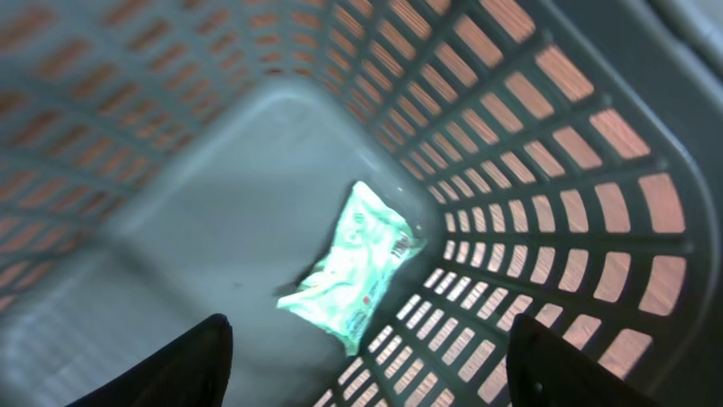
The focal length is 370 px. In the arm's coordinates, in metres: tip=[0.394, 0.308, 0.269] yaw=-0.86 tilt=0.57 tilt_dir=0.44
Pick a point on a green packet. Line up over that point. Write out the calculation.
Green packet: pixel (334, 300)
Spot straight below the gripper: (316, 267)
Offset right in the picture ~ 0.015 m
Offset up in the picture ~ -0.026 m
Picture right, in the arm's axes = (cos(yaw), sin(yaw)) = (cos(-0.86), sin(-0.86)) = (0.652, -0.758)
Picture up, in the arm's axes = (-sin(yaw), cos(yaw)) = (0.758, 0.652)
Move = offset right * picture right + offset up * picture up = 0.015 * (0.652, -0.758) + (-0.026) * (0.758, 0.652) = (-0.010, -0.028) m
New position = tip + move = (0.394, 0.308) + (-0.010, -0.028) = (0.384, 0.280) m
Length of the move = sqrt((-0.010)**2 + (-0.028)**2) = 0.030 m
Already lined up (within 0.02 m)? 0.030 >= 0.02, so no
